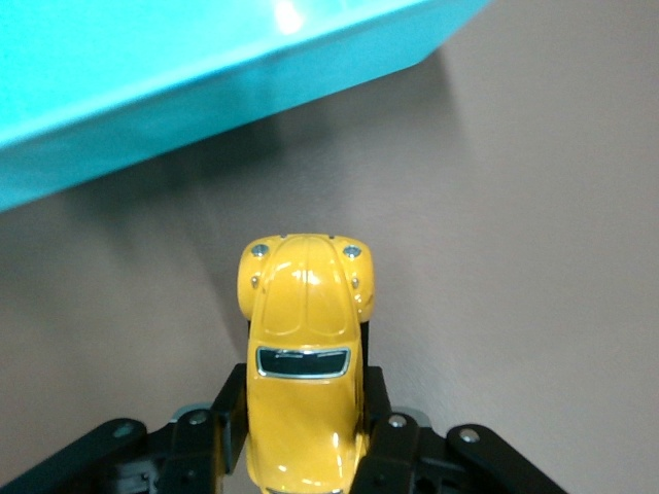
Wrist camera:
the point at x=517, y=206 depth from viewpoint (m)	0.208
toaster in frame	No.
estimated depth of the point at x=515, y=106 (m)	0.202
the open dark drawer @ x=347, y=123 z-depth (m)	No open dark drawer in this image.
pixel of the car	x=306, y=350
